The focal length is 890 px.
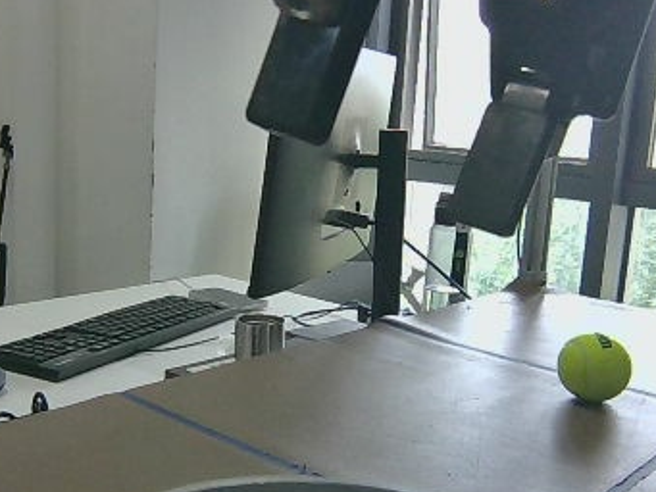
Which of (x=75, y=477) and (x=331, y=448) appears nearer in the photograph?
(x=75, y=477)

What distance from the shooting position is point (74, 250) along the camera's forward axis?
2.606 meters

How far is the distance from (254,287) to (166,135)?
4.741 feet

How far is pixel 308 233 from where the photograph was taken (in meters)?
1.170

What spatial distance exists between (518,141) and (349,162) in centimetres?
96.1

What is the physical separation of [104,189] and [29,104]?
349mm

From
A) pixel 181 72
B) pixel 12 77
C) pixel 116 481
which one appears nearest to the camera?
pixel 116 481

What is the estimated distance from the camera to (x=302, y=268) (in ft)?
3.840

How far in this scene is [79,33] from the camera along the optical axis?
2477 mm

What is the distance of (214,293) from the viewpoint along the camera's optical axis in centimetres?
163.8

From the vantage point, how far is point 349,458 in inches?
27.07

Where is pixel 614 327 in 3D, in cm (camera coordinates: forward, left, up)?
(117.2, -36.9, -10.6)

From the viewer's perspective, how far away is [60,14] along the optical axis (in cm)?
251.1

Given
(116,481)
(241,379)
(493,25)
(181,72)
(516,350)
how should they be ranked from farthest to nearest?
(181,72), (516,350), (241,379), (116,481), (493,25)

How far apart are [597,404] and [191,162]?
5.911 ft

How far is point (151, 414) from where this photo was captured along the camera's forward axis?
2.460 ft

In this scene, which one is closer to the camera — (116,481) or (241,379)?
(116,481)

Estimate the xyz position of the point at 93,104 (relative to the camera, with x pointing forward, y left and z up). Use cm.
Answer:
(248.6, 65.6, 39.6)

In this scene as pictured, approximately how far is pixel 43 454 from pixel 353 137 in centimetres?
74.4

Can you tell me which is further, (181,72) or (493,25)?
(181,72)

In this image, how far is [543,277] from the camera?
4.538 ft

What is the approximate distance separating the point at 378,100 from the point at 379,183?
187mm

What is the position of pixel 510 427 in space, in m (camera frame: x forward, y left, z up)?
(0.783, -0.159, -0.158)
